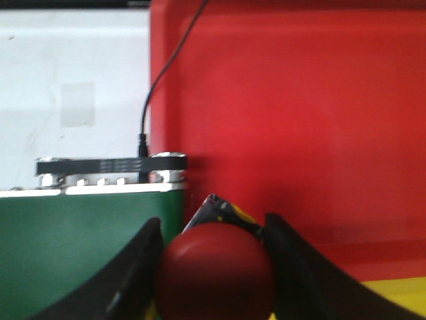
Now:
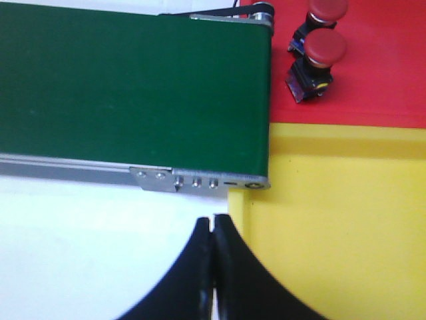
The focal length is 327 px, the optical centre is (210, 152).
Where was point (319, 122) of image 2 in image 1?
hidden
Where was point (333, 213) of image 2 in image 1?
out of view
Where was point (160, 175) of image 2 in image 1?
out of view
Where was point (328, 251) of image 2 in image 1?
out of view
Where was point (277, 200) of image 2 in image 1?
out of view
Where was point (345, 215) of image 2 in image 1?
out of view
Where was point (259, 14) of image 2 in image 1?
[166, 174]
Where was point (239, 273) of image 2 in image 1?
on the gripper
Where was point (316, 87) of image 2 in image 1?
hidden
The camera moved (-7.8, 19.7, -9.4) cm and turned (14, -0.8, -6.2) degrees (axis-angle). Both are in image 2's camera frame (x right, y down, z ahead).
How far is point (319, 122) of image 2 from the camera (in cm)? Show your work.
Same point in image 1: hidden, so can't triangulate
Depth by eye ~ 32.0 cm
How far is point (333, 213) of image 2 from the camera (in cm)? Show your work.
Same point in image 1: out of view, so can't triangulate
Depth by eye ~ 31.8 cm
